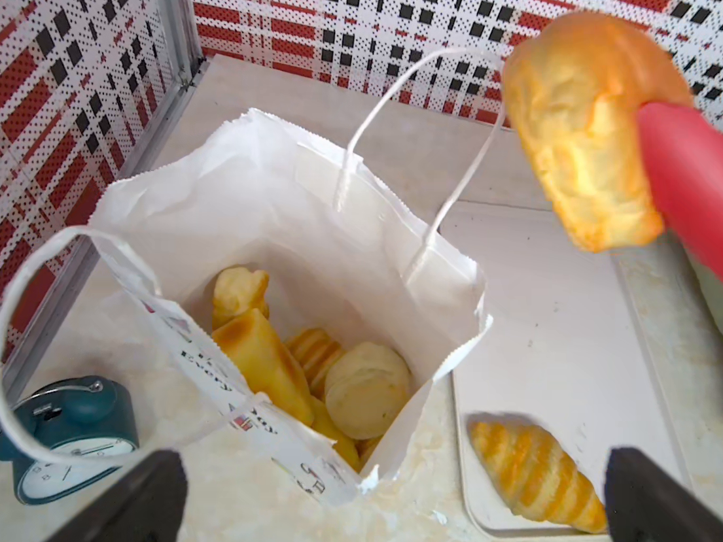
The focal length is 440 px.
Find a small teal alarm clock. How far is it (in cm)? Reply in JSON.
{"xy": [76, 414], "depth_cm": 34.0}
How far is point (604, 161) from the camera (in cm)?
15.3
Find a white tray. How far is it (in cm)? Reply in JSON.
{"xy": [557, 367], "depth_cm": 53.9}
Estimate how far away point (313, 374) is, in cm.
44.1
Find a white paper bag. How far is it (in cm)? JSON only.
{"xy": [273, 201], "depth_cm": 36.1}
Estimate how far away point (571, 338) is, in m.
0.566
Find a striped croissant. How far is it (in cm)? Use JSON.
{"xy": [544, 490], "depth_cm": 41.7}
